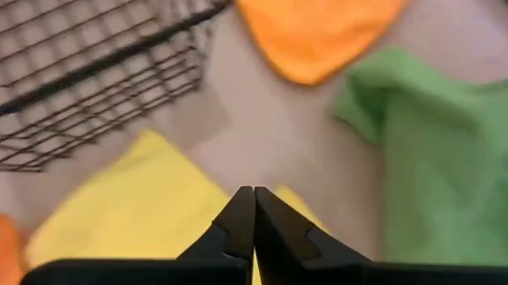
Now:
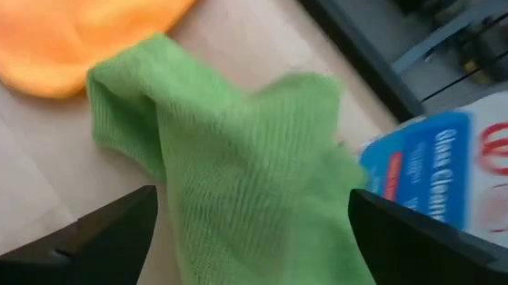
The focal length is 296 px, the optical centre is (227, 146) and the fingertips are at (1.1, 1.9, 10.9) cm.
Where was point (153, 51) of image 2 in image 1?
[397, 58]
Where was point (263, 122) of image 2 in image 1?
[490, 109]
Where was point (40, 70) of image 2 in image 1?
[298, 66]
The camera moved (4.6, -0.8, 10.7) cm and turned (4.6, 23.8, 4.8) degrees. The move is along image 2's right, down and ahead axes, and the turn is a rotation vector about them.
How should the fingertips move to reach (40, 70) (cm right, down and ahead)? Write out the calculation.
Same point in image 1: (298, 66)
Lens distortion: small
With the camera's turn undone = (298, 66) rotated by (-4.6, -23.8, -4.8) degrees = (167, 91)
Shift in x = 167 - 40 = 127 px
Pixels from centre = 167 - 227 = -60 px
Depth = (focal length * move right - pixels from centre * move ahead) / shift = (296 * 4.6 - (-60) * 10.7) / 127 = (1361.6 - (-642)) / 127 = 2003.6 / 127 = 15.8 cm
Right of the camera = (x - centre x) * depth / focal length = (40 - 227) * 15.8 / 296 = -10.0 cm
Down from the camera = (y - centre y) * depth / focal length = (70 - 146) * 15.8 / 296 = -4.1 cm
From the fingertips = (right, down, depth) - fingertips = (-10.0, -4.1, 15.8) - (1.1, 1.9, 10.9) = (-11.1, -6.0, 4.9) cm
Between the fingers? no
